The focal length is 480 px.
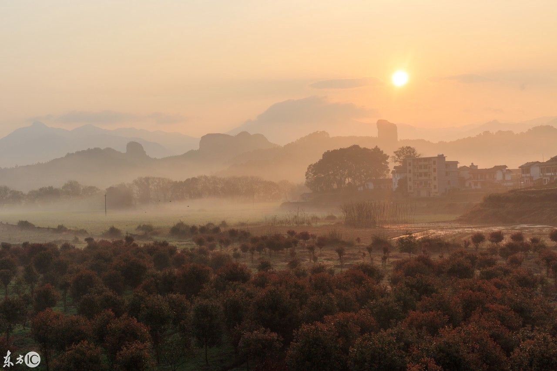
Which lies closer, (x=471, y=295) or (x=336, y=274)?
(x=471, y=295)

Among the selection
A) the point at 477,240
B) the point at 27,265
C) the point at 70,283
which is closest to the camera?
the point at 70,283

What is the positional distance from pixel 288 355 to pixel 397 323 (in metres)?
6.62

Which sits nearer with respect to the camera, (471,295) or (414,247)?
(471,295)

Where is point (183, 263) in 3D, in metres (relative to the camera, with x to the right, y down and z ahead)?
(-9.97, 8.18, 50.81)

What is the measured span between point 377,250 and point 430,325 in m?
36.6

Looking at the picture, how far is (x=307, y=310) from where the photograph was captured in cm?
2916

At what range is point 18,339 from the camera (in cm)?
3200

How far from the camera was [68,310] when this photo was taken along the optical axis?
126ft

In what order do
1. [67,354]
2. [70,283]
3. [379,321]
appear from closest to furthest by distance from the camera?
1. [67,354]
2. [379,321]
3. [70,283]

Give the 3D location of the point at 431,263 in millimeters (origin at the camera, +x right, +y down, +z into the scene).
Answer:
(13496, 6853, 42562)

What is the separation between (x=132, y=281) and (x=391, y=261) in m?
27.5

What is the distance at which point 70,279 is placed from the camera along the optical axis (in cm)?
4019

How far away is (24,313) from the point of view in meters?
32.3

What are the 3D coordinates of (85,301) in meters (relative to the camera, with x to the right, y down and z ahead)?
(-13.28, 7.96, 33.12)

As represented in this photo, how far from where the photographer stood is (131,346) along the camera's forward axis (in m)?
24.0

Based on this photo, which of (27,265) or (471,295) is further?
(27,265)

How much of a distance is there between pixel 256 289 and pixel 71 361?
1456 cm

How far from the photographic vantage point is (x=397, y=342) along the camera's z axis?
22.7 m

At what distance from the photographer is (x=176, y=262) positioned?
5138 centimetres

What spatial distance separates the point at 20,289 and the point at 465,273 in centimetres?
3842

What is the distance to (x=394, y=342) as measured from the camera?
71.3ft

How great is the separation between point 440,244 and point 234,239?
30154mm
